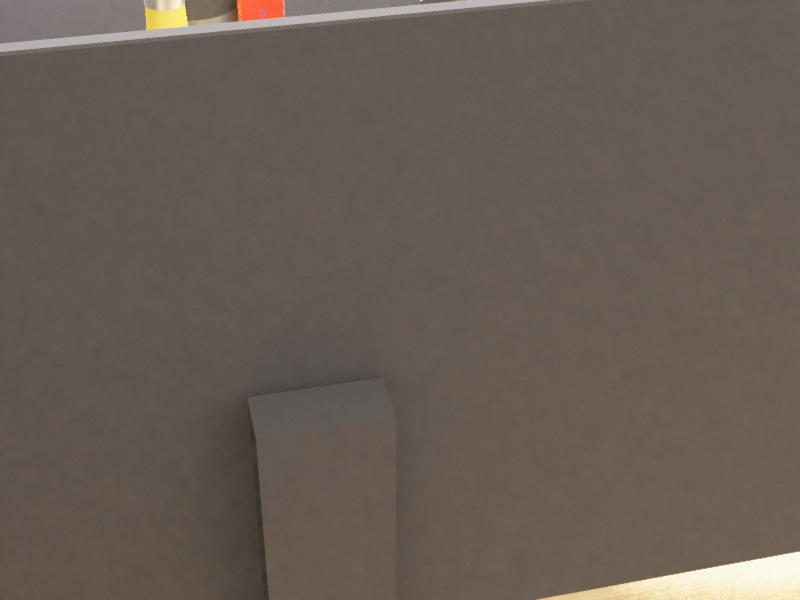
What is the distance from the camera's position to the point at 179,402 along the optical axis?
1.692 ft

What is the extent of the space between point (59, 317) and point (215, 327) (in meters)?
0.058

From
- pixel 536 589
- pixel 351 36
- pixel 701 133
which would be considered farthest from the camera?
pixel 536 589

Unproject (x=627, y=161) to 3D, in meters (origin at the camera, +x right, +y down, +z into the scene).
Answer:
(0.086, -0.052, 0.496)

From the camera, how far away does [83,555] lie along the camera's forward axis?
1.815 ft

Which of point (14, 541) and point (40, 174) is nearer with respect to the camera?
point (40, 174)

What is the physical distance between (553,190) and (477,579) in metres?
0.216

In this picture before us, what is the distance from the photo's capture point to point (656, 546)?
63.8cm

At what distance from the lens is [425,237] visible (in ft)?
1.625

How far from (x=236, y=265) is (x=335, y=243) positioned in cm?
3.7

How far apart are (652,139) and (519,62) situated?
6.6 centimetres

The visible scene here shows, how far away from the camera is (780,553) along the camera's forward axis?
2.179 ft

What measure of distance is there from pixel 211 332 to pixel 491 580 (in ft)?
0.686

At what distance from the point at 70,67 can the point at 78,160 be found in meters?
0.035

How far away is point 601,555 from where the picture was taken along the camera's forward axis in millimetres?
632

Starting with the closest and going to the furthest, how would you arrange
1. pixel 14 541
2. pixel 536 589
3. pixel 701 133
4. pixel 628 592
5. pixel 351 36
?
pixel 351 36 → pixel 701 133 → pixel 14 541 → pixel 536 589 → pixel 628 592

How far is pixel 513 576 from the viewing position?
0.627 m

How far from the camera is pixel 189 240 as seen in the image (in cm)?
47.2

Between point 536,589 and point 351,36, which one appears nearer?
point 351,36

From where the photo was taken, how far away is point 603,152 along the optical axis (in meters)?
0.491

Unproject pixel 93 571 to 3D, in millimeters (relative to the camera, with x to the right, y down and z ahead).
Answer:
(-131, 116, 560)

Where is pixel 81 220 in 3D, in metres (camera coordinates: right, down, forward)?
(-0.111, -0.028, 0.457)
